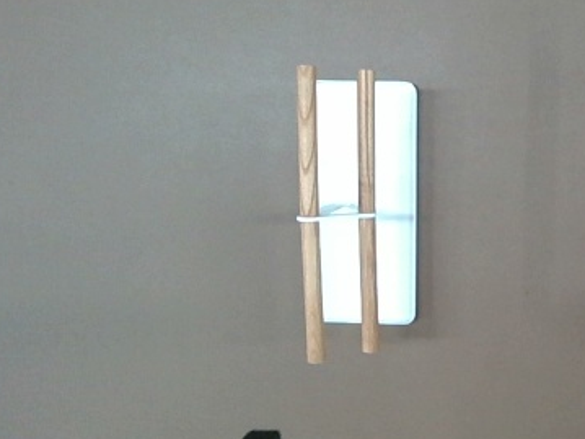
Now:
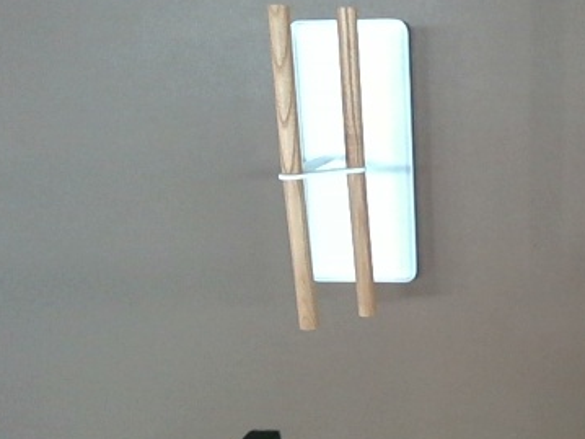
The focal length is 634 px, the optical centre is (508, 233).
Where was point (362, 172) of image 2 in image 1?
[373, 217]
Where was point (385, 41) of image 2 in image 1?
[396, 101]
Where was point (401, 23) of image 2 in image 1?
[411, 85]
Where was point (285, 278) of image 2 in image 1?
[296, 313]
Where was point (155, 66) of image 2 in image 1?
[181, 117]
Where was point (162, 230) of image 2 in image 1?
[174, 270]
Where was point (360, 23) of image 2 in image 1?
[377, 84]
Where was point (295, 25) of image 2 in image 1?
[319, 83]
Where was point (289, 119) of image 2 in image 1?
[310, 167]
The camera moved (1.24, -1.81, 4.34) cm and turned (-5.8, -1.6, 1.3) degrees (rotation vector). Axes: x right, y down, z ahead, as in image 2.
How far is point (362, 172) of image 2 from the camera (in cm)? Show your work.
In image 1: (373, 217)
Lens distortion: small
Corrected for the turn = (373, 217) rotated by (5.8, 1.6, -1.3) degrees = (389, 156)
Disparity in x = 389 - 362 = 27 px
Pixels from centre = 389 - 508 = -119 px
Depth = (focal length * move right - pixels from centre * move ahead) / disparity = (634 * 1.24 - (-119) * 4.34) / 27 = (786.16 - (-516.46)) / 27 = 1302.62 / 27 = 48.2 cm
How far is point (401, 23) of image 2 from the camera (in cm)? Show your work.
In image 1: (411, 85)
Lens distortion: small
Corrected for the turn = (411, 85) rotated by (5.8, 1.6, -1.3) degrees = (422, 18)
Disparity in x = 422 - 401 = 21 px
Pixels from centre = 422 - 508 = -86 px
Depth = (focal length * move right - pixels from centre * move ahead) / disparity = (634 * 1.24 - (-86) * 4.34) / 21 = (786.16 - (-373.24)) / 21 = 1159.4 / 21 = 55.2 cm
